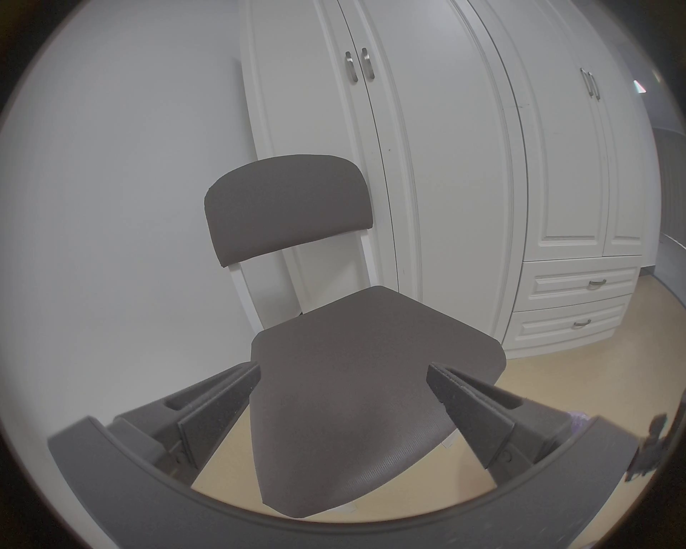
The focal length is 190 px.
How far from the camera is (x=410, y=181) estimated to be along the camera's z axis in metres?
0.440

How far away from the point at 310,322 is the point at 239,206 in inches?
11.44

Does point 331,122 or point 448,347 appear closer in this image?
point 448,347

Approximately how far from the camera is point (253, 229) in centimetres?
35.6

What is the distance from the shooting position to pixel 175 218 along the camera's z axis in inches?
17.86

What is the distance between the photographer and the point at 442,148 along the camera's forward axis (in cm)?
37.6

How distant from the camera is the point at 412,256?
0.525 metres

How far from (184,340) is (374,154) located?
2.619 feet

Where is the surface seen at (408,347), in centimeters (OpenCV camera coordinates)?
(10.7, 11.7, 27.9)

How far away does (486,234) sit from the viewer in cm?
42.9

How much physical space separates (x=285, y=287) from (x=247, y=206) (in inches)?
26.67

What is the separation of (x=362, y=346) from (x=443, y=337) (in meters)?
0.141

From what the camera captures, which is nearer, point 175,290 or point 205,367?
point 175,290

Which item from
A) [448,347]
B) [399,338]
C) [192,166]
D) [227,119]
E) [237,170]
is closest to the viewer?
[448,347]

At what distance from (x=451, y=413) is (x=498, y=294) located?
0.612 m

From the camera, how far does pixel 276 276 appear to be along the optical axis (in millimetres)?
929

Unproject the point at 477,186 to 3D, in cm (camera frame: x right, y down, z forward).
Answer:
(35.0, -23.2, 38.7)

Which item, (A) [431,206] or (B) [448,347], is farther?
(A) [431,206]

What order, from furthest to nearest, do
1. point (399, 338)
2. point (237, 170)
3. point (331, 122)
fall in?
point (331, 122)
point (237, 170)
point (399, 338)

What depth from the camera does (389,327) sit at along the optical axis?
1.099 feet

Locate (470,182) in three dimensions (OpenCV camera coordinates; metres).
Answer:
(0.331, -0.240, 0.390)

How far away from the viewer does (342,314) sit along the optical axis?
406 mm

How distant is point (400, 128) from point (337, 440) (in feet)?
2.050
